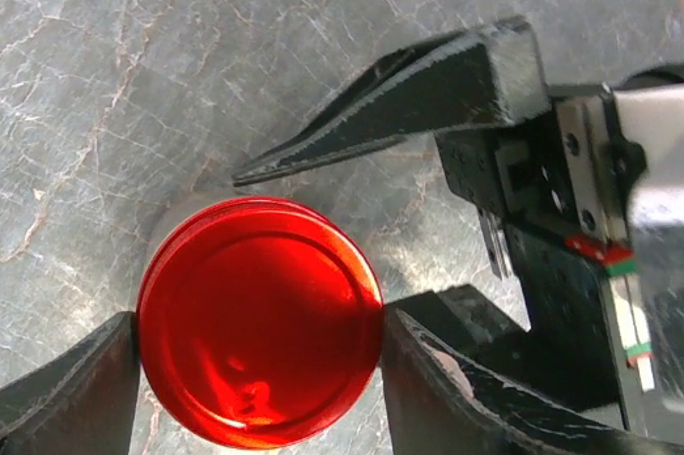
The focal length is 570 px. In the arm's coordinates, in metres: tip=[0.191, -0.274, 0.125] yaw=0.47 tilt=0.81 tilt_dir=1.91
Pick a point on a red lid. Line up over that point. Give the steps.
Red lid: at (260, 297)
Where the gripper would land: (260, 324)
Offset right in the picture ≈ -0.002 m
Offset up in the picture ≈ 0.009 m
Picture right, in the arm's axes = (cos(yaw), sin(yaw)) = (cos(0.47), sin(0.47)) = (0.892, 0.453)
Picture up, in the arm's axes = (-sin(yaw), cos(yaw)) = (-0.453, 0.892)
Move = offset right × picture right + offset up × picture up = -0.002 × (0.892, 0.453) + 0.009 × (-0.453, 0.892) = (-0.006, 0.007) m
Goal = tip + move = (0.191, -0.274) + (-0.006, 0.007) = (0.185, -0.267) m
Length of the move = √((-0.006)² + 0.007²) = 0.009 m
Lined up already (within 0.02 m)? 0.009 < 0.02, so yes
